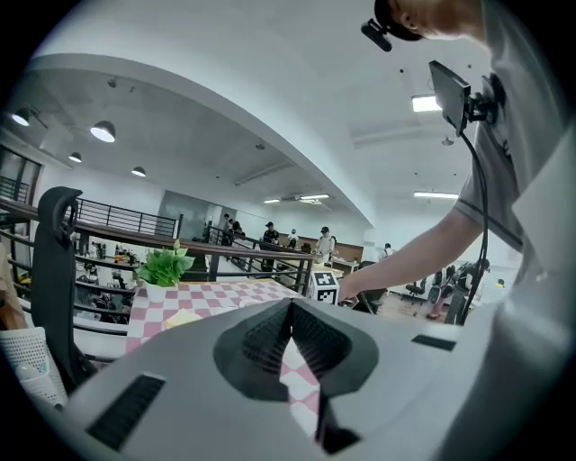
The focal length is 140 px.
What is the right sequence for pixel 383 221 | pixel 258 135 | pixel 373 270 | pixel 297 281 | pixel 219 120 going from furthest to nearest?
pixel 383 221
pixel 219 120
pixel 297 281
pixel 258 135
pixel 373 270

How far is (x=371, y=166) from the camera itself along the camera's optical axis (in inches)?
117.43

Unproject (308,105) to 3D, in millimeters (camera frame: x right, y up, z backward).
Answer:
(281, 1753, -1478)

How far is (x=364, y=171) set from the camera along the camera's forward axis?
10.196 ft

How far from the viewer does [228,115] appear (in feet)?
3.13

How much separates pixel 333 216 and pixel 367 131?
11.416 ft

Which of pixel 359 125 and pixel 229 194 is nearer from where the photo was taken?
pixel 359 125

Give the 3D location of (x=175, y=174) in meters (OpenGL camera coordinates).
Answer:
(-3.985, 2.025, -3.759)

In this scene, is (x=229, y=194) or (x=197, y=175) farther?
(x=229, y=194)

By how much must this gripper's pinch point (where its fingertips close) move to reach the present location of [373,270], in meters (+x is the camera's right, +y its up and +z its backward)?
(0.224, -0.052, -0.213)

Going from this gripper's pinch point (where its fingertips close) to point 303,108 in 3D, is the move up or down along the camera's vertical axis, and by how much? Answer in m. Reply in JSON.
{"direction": "up", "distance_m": 1.689}

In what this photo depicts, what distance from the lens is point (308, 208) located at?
574.5cm

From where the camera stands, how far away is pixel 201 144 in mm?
3052

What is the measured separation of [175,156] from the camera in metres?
3.51

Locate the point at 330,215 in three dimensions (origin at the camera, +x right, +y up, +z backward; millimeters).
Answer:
(1740, 647, -5366)

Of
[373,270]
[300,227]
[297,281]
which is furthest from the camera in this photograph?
[300,227]

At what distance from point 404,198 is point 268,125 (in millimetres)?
5092

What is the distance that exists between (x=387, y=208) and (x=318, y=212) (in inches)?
105.36

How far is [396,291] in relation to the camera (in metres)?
3.53

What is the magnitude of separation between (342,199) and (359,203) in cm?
69.5

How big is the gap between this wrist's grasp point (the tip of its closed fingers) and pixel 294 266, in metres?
2.14

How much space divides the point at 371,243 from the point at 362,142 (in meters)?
3.27

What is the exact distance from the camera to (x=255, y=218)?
5547 mm

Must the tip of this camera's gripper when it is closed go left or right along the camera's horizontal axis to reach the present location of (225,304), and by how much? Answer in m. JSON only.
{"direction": "left", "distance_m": 0.335}

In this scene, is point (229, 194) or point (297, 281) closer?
point (297, 281)

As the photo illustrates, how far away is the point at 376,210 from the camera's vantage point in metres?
4.32

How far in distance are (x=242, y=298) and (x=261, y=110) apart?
61.55 inches
